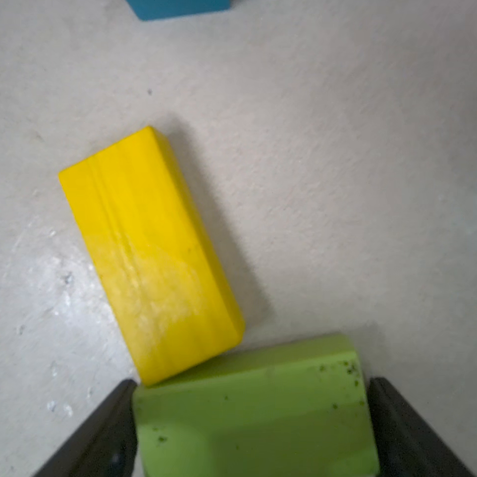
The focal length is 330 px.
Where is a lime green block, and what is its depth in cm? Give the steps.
Pixel: (257, 423)
Endpoints: (138, 442), (366, 403)
Size in the image = √((366 − 138)² + (442 − 403)²) = 231 px
Physical size ≈ 5.8 cm
Depth = focal length × physical size / size in the image = 330 × 5.8 / 231 = 8.3 cm
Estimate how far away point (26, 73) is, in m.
0.11
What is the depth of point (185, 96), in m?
0.10
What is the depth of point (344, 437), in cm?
8.3
